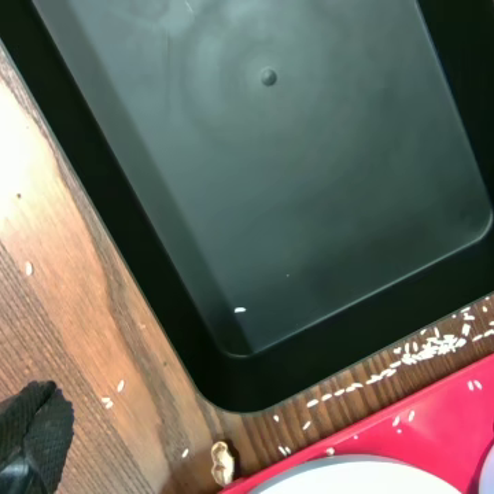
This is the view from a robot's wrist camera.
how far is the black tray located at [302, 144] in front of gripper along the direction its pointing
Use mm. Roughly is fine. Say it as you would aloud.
one hundred fifty-one millimetres

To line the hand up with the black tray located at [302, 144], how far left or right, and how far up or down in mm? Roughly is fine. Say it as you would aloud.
ten millimetres to the right; twenty-one millimetres up

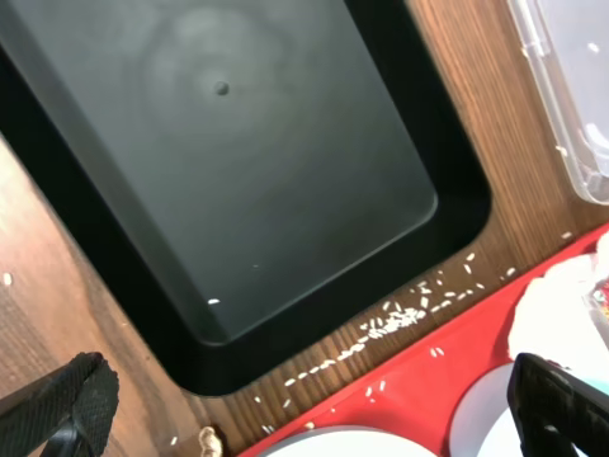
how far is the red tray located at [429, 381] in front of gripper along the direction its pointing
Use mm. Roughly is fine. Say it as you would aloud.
one hundred twenty-five millimetres

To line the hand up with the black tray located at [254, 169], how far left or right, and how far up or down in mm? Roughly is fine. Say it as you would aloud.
thirty-two millimetres to the left; one millimetre up

